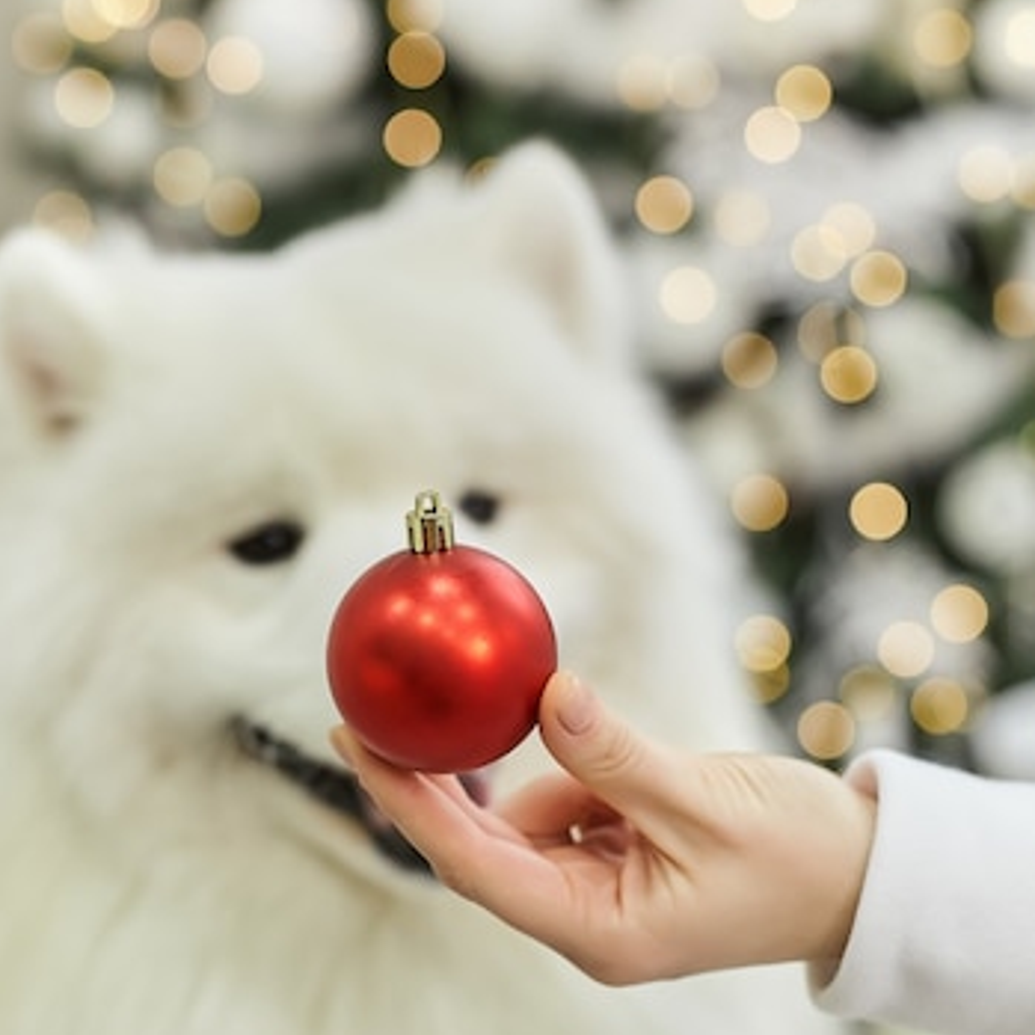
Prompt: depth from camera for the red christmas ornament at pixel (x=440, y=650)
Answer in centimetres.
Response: 71.7 centimetres

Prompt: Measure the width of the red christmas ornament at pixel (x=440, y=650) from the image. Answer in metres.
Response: 0.061 metres

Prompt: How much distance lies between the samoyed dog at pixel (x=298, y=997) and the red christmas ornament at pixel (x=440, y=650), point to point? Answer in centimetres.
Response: 32.0 centimetres

